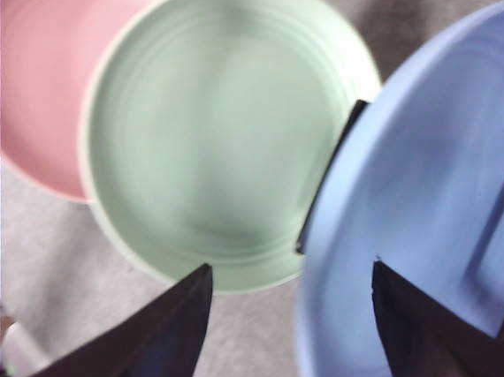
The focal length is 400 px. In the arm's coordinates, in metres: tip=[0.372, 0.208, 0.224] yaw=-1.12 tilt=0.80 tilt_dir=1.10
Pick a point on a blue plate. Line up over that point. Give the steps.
Blue plate: pixel (442, 218)
Going straight down, the gripper lands at: (328, 276)
Offset right in the picture ≈ 0.027 m
Offset up in the picture ≈ 0.030 m
Picture right, in the arm's axes = (cos(yaw), sin(yaw)) = (cos(-1.12), sin(-1.12)) = (0.436, -0.900)
Picture up, in the arm's axes = (-sin(yaw), cos(yaw)) = (0.900, 0.436)
Move = offset right * picture right + offset up * picture up = 0.027 * (0.436, -0.900) + 0.030 * (0.900, 0.436) = (0.039, -0.011) m
Target = tip + move = (0.372, 0.208) + (0.039, -0.011) = (0.411, 0.197) m
Distance to move = sqrt(0.039^2 + (-0.011)^2) = 0.041 m
Lined up before the move (within 0.02 m)? 0.041 >= 0.02, so no
